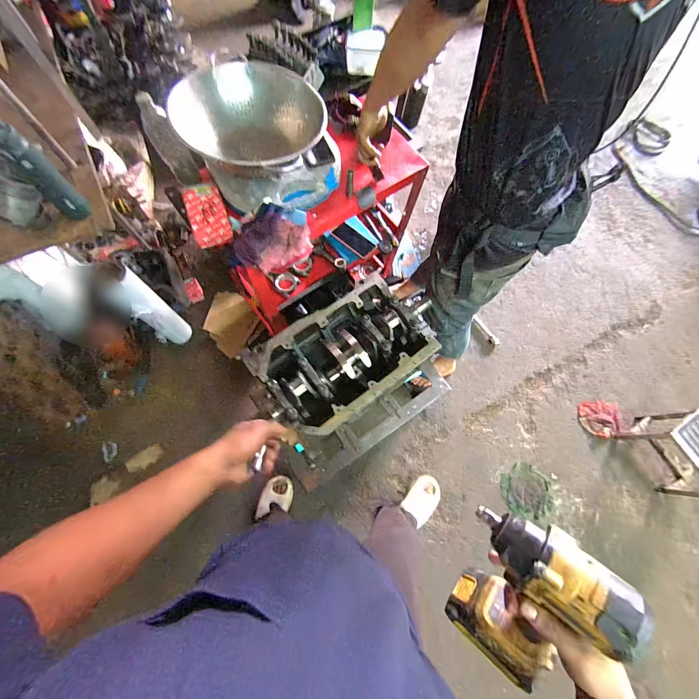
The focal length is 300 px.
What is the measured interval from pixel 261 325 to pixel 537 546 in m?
1.327

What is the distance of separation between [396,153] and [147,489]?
3.385 ft

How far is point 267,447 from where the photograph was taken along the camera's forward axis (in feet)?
1.586

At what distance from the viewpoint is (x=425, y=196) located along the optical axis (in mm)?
1760

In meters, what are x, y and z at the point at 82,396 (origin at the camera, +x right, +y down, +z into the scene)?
(-1.216, 0.212, 1.387)

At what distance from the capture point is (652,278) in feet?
5.739

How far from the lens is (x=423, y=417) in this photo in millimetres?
1419

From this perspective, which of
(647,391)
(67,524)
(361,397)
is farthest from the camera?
(647,391)

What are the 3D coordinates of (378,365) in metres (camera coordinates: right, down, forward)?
(0.083, 0.046, 0.869)

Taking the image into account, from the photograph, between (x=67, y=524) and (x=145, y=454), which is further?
(x=145, y=454)

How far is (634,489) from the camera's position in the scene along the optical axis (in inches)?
55.26

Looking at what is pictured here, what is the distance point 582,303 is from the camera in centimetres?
166.1

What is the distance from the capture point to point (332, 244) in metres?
1.153

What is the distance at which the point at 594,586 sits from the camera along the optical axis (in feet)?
0.906

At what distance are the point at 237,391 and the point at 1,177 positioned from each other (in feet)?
3.648

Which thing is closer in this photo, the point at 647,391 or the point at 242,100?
the point at 242,100

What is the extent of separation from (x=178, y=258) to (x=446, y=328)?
4.465 feet

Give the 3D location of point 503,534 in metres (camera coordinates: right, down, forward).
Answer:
(0.164, 0.198, 0.325)

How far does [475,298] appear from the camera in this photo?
887 millimetres

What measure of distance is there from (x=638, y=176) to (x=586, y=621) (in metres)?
2.725

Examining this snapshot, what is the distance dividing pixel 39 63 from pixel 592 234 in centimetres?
248.2

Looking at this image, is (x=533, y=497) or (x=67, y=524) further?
(x=533, y=497)

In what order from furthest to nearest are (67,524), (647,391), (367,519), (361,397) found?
(647,391) > (367,519) > (361,397) > (67,524)
